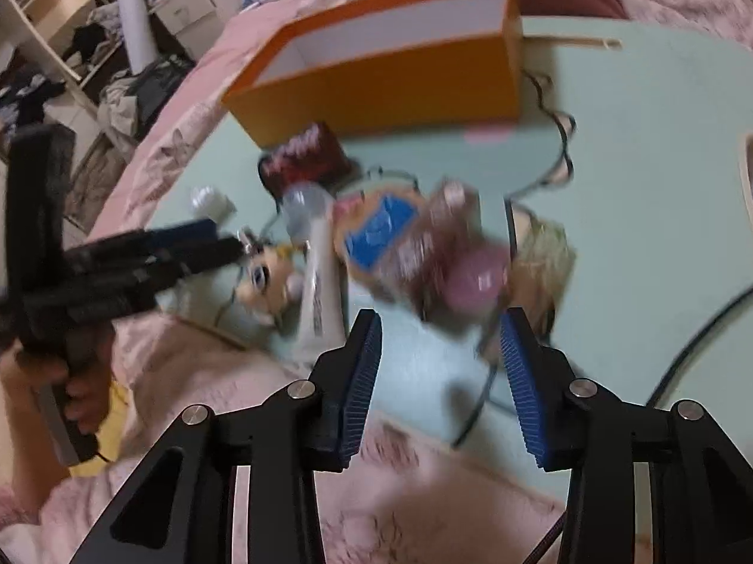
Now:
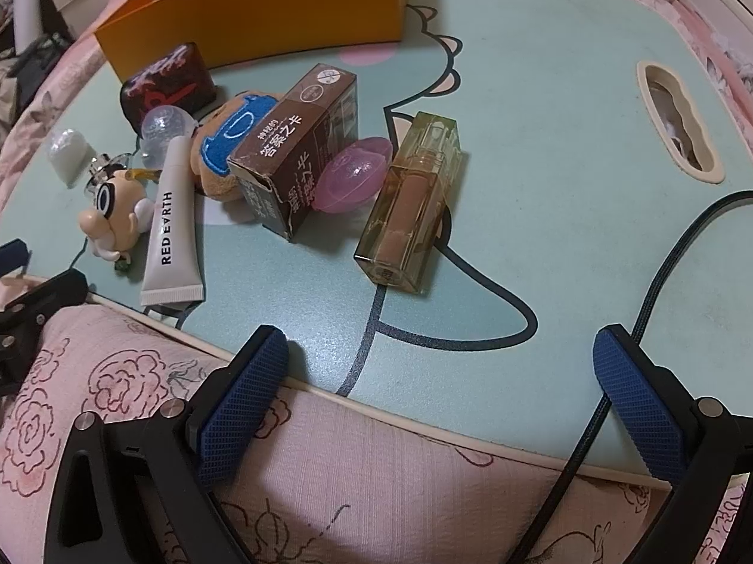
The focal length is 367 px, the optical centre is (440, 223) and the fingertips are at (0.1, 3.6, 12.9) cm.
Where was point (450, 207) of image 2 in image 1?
[555, 303]
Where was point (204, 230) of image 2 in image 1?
[348, 301]
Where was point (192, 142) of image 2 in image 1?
[334, 226]
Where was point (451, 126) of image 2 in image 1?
[560, 235]
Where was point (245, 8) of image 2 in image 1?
[370, 90]
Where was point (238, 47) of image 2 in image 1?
[366, 121]
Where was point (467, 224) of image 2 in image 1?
[568, 320]
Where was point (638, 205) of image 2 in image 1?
[716, 303]
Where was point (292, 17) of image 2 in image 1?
[415, 99]
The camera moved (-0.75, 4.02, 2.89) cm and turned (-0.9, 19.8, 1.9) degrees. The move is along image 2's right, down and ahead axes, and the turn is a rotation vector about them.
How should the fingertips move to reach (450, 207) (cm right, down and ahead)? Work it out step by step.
Match in image 1: (555, 303)
Lens distortion: small
Corrected for the turn = (555, 303) rotated by (0.9, -19.8, -1.9) degrees = (427, 292)
Parallax in y = 292 - 207 = 85 px
Pixels from centre = 292 - 223 = 69 px
Depth = (focal length · move down - pixels from centre · move ahead) / parallax = (367 · 4.02 - 69 · 2.89) / 85 = (1475.34 - 199.41) / 85 = 1275.93 / 85 = 15.0 cm
Right of the camera = (x - centre x) · depth / focal length = (450 - 440) · 15.0 / 367 = 0.4 cm
Down from the camera = (y - centre y) · depth / focal length = (207 - 223) · 15.0 / 367 = -0.7 cm
Offset = (right, down, depth) - fingertips = (0.4, -0.7, 15.0) - (0.1, 3.6, 12.9) = (0.3, -4.3, 2.1) cm
Would the fingertips close on that exact spot? no
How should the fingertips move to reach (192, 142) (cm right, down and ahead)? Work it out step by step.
Match in image 1: (334, 226)
Lens distortion: too large to triangulate
Depth ≈ 14.9 cm
Right of the camera ≈ -12.3 cm
Down from the camera ≈ -4.1 cm
Offset = (right, down, depth) - fingertips = (-12.3, -4.1, 14.9) - (0.1, 3.6, 12.9) = (-12.4, -7.7, 2.0) cm
Would the fingertips close on that exact spot? no
